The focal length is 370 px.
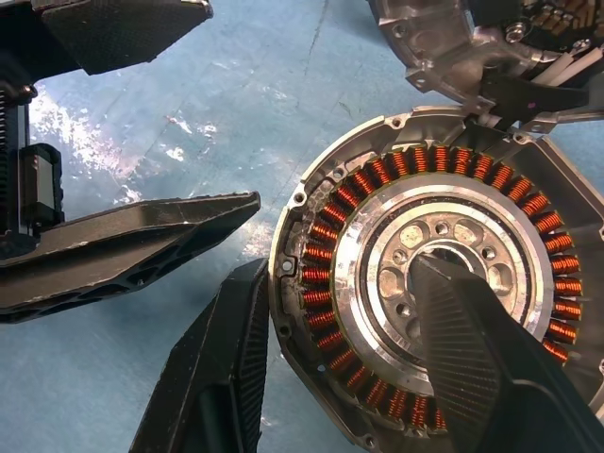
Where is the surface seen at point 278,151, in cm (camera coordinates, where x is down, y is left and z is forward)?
(-3.3, 0.8, 16.1)

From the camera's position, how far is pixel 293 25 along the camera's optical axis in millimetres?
176

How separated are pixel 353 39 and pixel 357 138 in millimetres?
84

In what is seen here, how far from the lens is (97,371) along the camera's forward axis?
0.157m

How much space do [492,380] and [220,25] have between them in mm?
192

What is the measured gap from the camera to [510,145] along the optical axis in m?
0.111

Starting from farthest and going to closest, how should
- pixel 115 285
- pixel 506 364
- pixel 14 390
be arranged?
pixel 14 390 → pixel 115 285 → pixel 506 364

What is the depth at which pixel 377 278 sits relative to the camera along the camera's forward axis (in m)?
0.110

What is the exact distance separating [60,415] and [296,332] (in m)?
0.121

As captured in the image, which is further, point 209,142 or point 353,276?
point 209,142

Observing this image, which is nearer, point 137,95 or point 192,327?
point 192,327

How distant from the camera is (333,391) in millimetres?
104

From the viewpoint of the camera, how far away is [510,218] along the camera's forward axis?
0.111m

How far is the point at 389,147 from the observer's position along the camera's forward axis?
0.119 meters

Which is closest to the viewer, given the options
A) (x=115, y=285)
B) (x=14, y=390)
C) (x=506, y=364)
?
(x=506, y=364)

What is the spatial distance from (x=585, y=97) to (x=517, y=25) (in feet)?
0.077

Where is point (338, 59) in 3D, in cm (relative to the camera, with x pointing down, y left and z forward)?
(-7.6, -1.9, 17.0)

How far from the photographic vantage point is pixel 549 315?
10.6 centimetres

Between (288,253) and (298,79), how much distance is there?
0.092 m

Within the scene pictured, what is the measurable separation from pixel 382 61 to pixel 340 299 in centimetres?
11.5

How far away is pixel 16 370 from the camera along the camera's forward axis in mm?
165

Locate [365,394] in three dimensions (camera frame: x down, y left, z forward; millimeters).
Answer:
(46, -19, 104)
